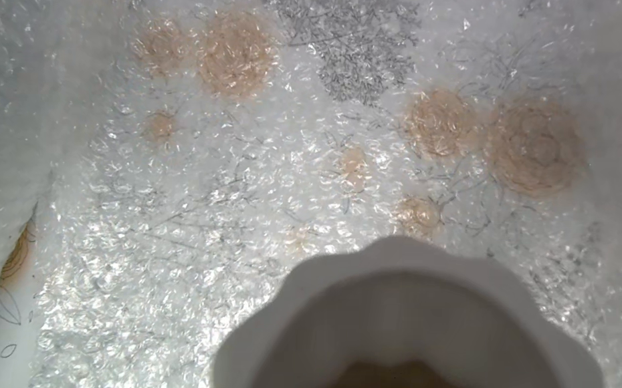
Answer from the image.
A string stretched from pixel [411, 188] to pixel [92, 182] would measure 172 mm.
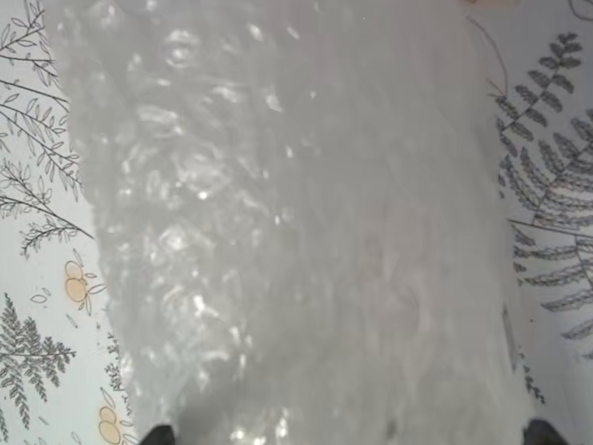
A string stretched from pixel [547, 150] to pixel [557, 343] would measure 53 mm.
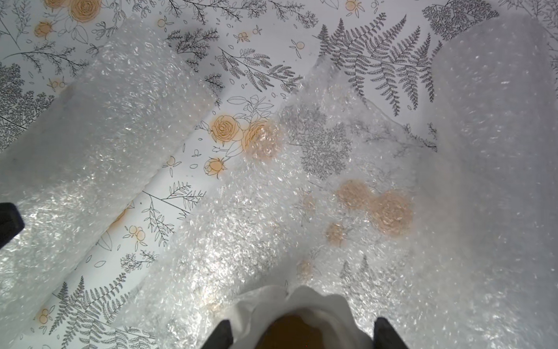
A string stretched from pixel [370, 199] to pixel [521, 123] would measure 127 mm.
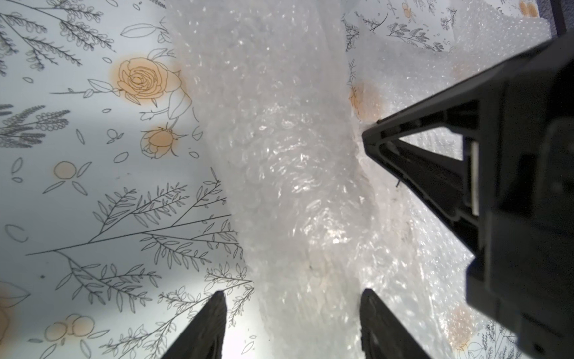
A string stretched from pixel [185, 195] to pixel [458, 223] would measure 148 mm.
